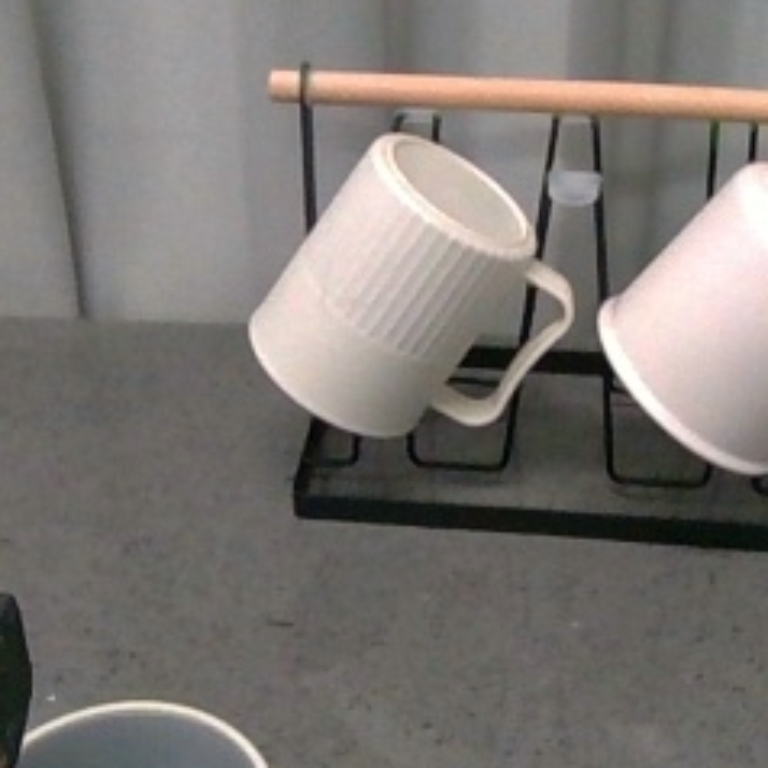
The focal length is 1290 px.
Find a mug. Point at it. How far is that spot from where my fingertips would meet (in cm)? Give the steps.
Where the fingertips would meet: pixel (526, 630), depth ≈ 10.0 cm
Mug: pixel (417, 253), depth ≈ 47.3 cm
Ahead = object depth − fingertip depth = 47.3 − 10.0 = 37.3 cm
Right of the fingertips ≈ -1.1 cm
Down from the fingertips ≈ -5.5 cm
Distance = √(ahead² + right² + down²) = √(37.3² + (-1.1)² + (-5.5)²) = 37.7 cm
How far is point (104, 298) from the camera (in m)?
0.717
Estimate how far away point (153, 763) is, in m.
0.351
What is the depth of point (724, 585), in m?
0.520
